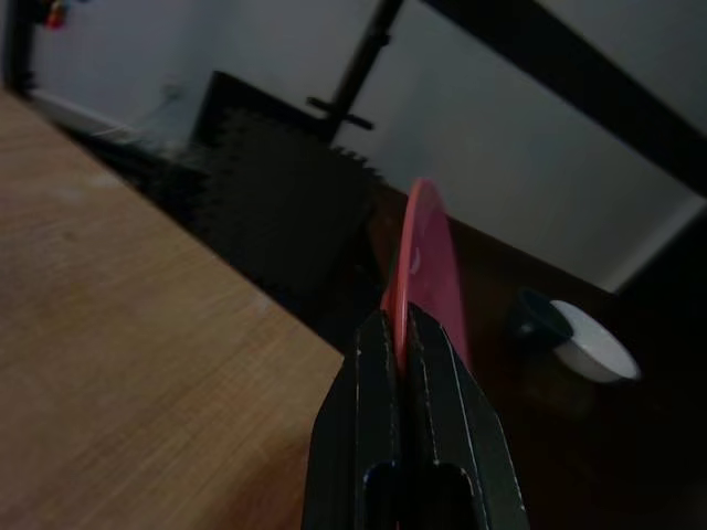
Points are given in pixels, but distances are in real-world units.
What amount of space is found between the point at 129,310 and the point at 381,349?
1.011 feet

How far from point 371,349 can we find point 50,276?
328 millimetres

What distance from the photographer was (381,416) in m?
0.070

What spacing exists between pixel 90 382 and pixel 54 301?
0.070 m

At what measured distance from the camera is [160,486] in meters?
0.255

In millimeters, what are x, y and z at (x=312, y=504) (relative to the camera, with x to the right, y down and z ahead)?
(-6, 33, 62)

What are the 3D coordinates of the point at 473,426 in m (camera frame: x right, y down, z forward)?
(0.018, 0.025, 0.070)

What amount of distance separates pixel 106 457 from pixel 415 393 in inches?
9.71

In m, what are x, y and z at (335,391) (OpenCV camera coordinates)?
(-0.004, 0.021, 0.078)

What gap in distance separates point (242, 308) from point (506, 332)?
38.4 cm

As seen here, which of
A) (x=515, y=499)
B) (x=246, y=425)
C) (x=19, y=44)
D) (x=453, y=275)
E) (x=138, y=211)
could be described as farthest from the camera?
(x=19, y=44)

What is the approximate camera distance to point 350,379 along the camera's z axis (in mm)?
78

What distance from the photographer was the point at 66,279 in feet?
1.079

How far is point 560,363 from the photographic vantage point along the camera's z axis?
0.700 m

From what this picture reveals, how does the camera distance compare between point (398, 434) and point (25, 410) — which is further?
point (25, 410)

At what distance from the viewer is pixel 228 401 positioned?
319 millimetres

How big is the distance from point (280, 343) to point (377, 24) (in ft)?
3.456

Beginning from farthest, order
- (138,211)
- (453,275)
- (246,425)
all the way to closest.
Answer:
1. (138,211)
2. (246,425)
3. (453,275)

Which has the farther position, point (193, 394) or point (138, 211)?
point (138, 211)

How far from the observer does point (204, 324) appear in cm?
36.5

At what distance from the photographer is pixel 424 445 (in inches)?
2.64

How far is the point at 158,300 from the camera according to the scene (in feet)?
1.178
